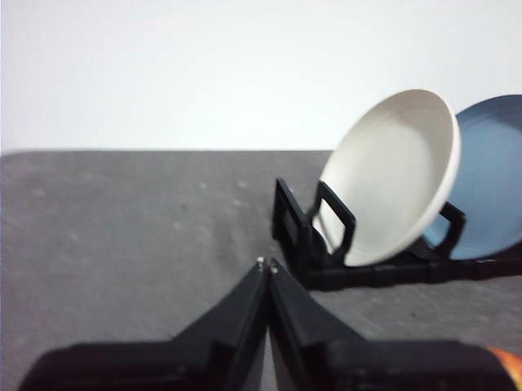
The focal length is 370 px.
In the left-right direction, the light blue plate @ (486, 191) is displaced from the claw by 249 mm right.
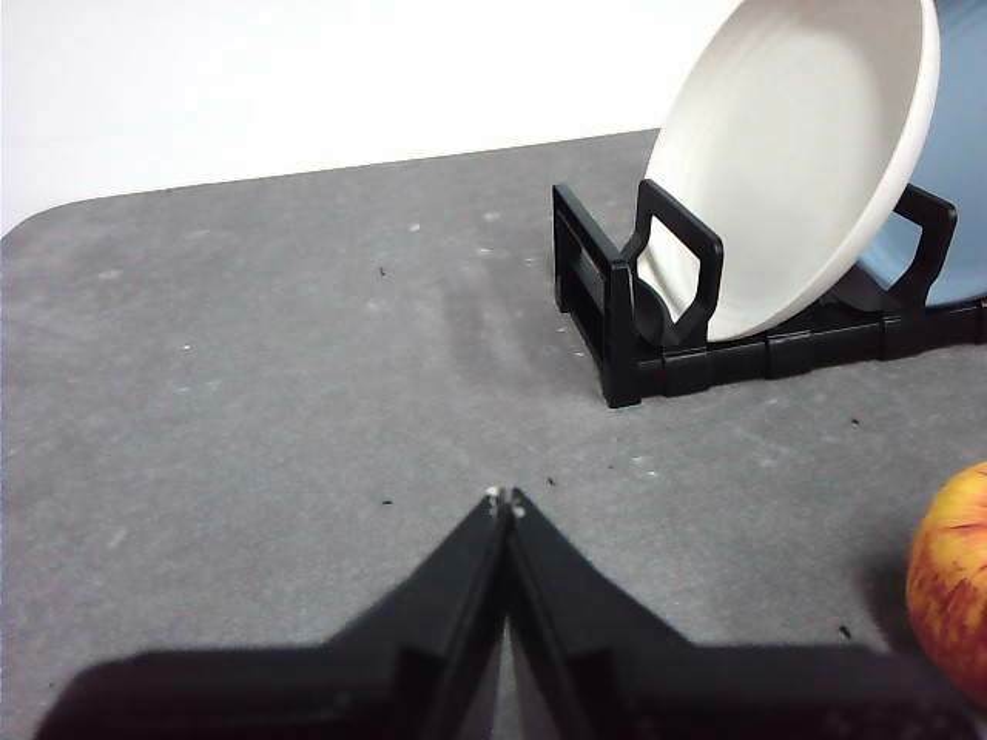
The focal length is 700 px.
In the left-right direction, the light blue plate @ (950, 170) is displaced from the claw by 254 mm right.
